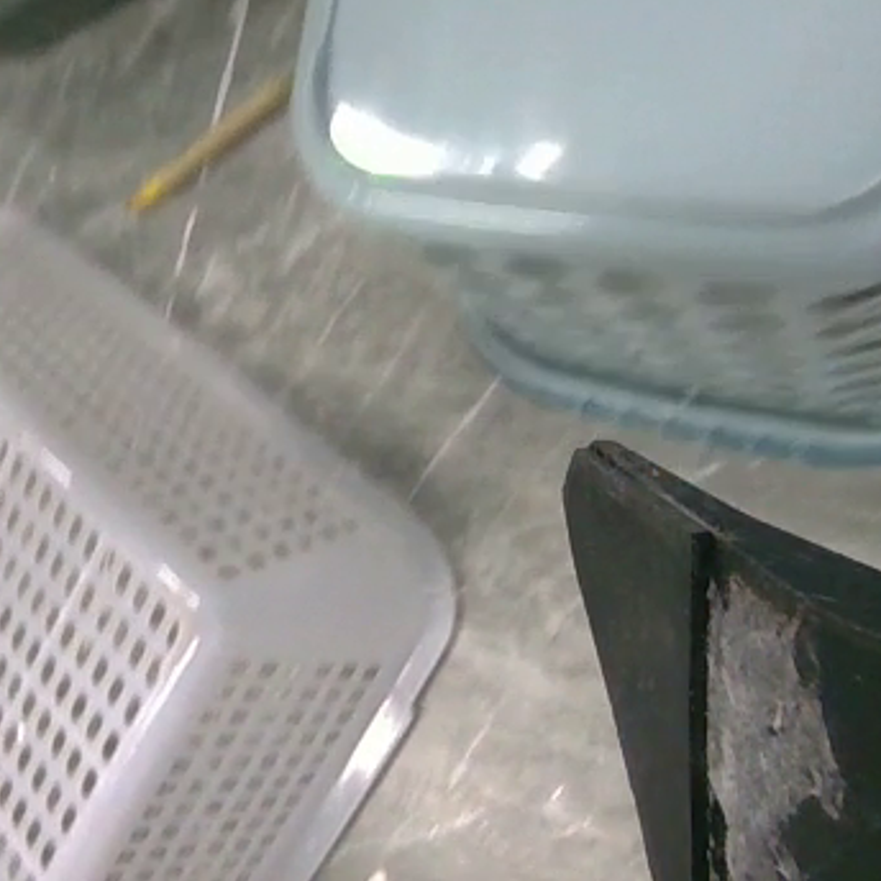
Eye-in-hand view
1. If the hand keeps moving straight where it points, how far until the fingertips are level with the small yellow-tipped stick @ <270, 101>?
292 millimeters.
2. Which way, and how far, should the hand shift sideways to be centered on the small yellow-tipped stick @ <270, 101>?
Left 16 millimeters.
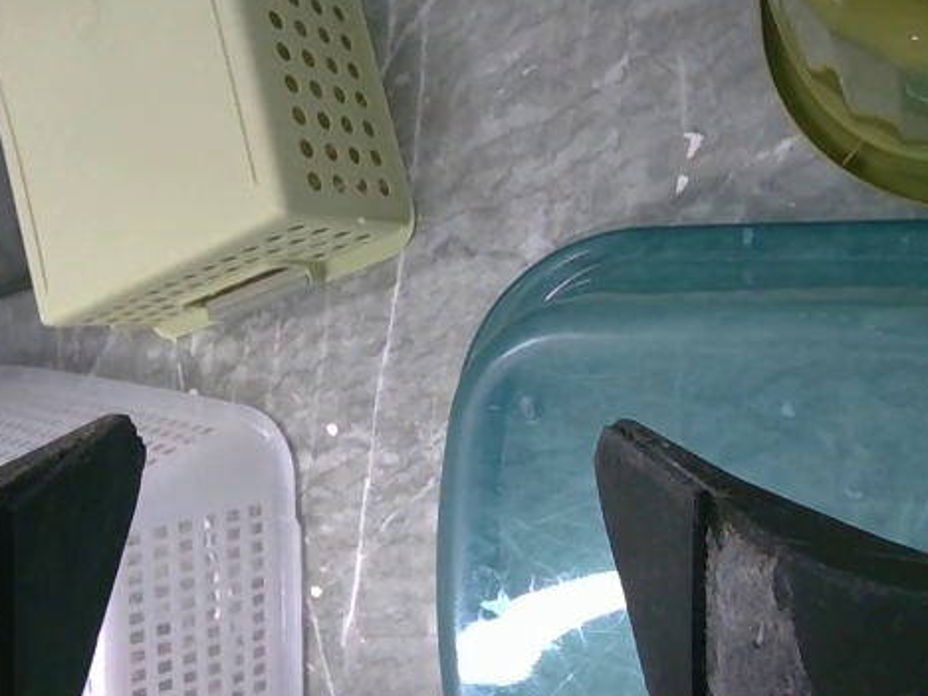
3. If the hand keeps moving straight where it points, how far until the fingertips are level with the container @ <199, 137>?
198 millimeters.
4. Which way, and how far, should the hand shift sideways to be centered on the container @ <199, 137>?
Left 83 millimeters.
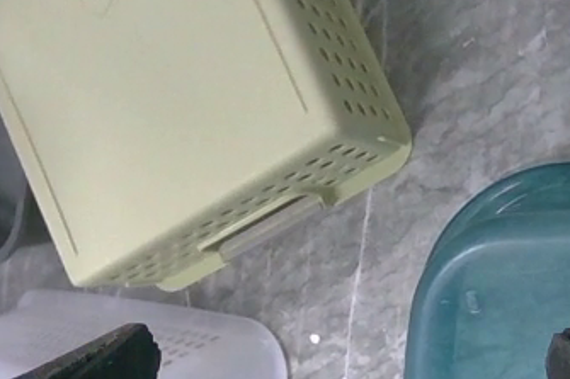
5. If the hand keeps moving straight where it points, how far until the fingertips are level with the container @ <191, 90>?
203 millimeters.
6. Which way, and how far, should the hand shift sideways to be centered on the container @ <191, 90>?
Left 94 millimeters.
